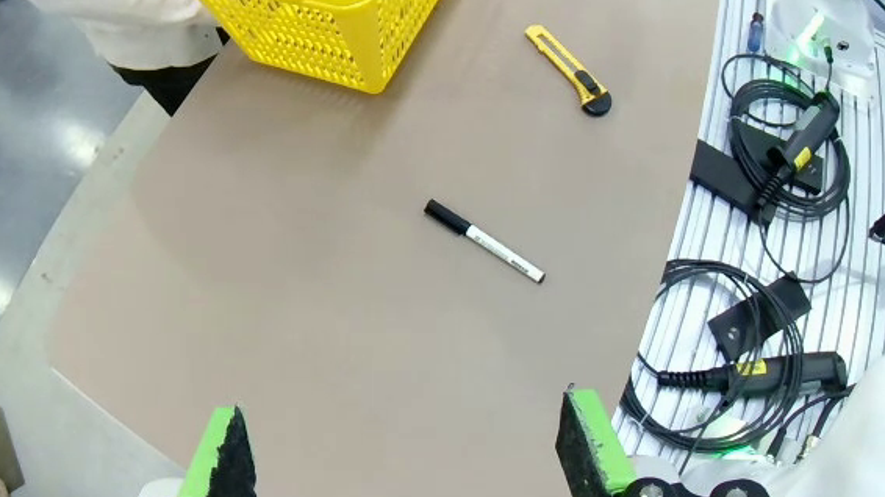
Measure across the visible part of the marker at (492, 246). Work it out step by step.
True size ≈ 13.5 cm
Edges: (426, 204), (543, 278)
Size in pixels = sqrt((543 - 426)^2 + (278 - 204)^2) = 138 px
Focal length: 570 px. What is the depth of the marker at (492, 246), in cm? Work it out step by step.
Depth = focal length * true size / size in pixels = 570 * 13.5 / 138 = 55.8 cm
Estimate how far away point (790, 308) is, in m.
0.583
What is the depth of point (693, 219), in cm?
66.7
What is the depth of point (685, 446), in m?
0.545
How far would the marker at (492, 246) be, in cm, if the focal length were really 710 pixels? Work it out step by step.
Depth = focal length * true size / size in pixels = 710 * 13.5 / 138 = 69.5 cm
